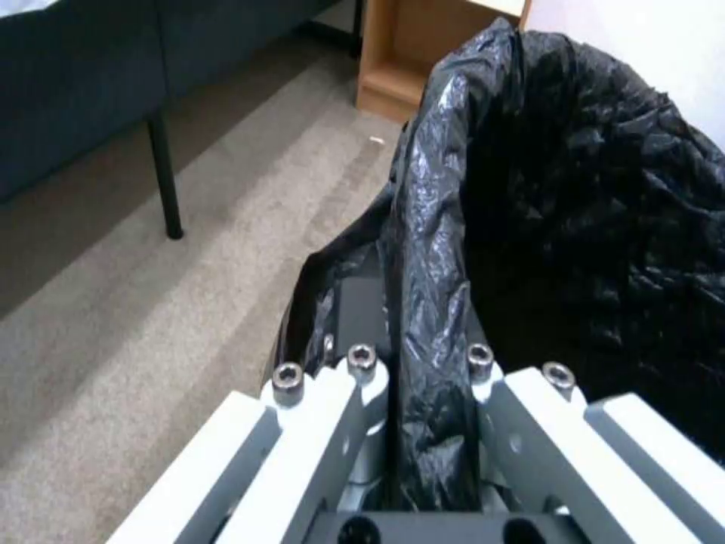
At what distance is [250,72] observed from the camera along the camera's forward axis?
1.114m

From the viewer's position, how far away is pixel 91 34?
1.307ft

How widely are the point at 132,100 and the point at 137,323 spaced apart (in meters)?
0.232

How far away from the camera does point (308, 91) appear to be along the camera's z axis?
3.608 feet

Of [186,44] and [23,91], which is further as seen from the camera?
[186,44]

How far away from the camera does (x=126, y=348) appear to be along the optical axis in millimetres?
504

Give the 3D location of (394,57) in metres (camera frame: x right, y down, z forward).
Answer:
(0.110, -0.526, 1.214)

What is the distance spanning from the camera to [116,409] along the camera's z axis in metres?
0.454

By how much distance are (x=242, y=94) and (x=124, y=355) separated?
686 millimetres

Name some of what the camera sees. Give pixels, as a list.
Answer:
- black bag (434, 302)

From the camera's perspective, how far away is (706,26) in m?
1.047

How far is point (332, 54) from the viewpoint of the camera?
1323mm

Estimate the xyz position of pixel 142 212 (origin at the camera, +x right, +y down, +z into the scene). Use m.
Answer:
(-0.401, -0.079, 0.673)

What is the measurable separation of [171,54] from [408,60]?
0.858 meters

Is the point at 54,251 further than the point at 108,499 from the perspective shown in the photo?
Yes

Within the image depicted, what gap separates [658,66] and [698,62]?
3.75 inches

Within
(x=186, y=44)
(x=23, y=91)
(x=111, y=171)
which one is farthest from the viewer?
(x=111, y=171)

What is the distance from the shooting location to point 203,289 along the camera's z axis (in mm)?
592
